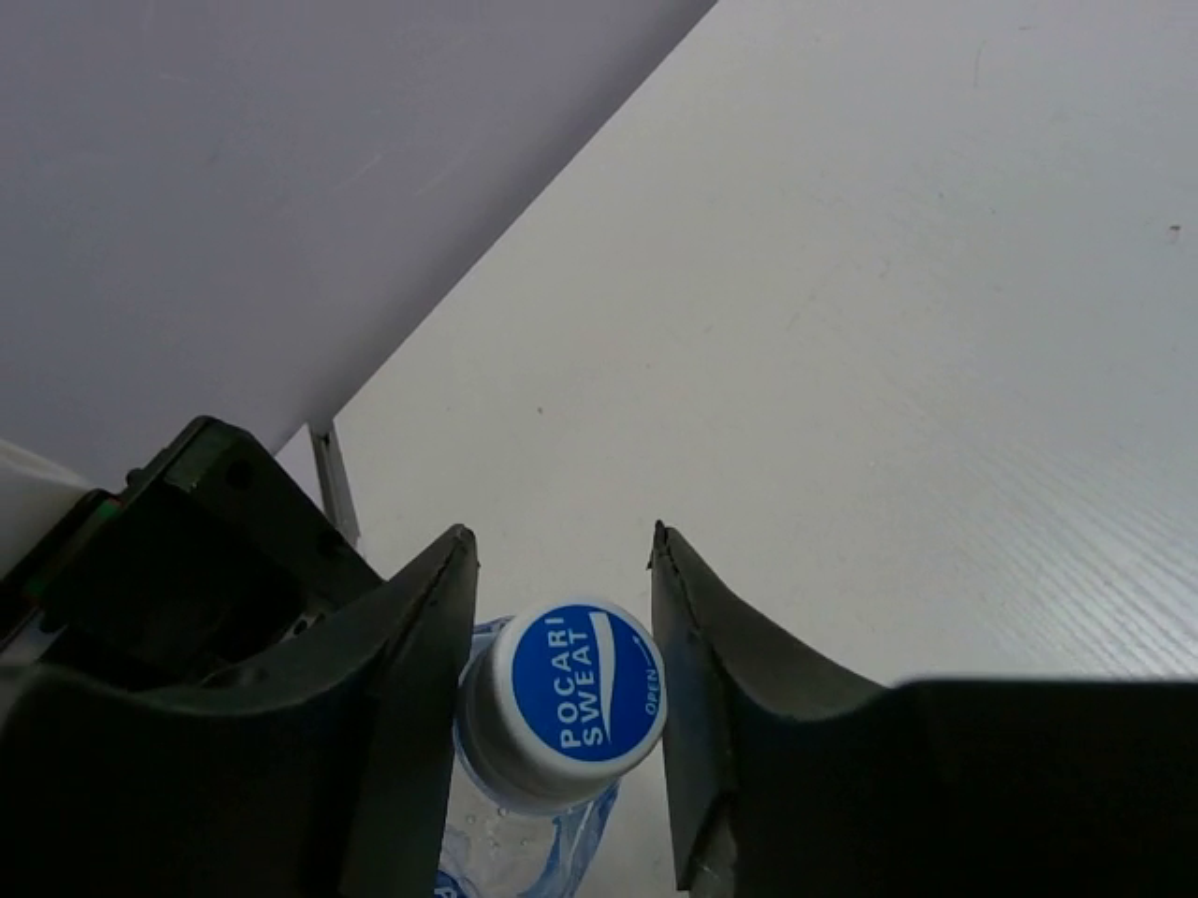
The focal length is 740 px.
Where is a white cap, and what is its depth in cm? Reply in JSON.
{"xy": [564, 700], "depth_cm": 11.2}
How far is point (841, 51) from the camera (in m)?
0.556
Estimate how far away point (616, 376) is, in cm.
54.9
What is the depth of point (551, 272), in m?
0.666
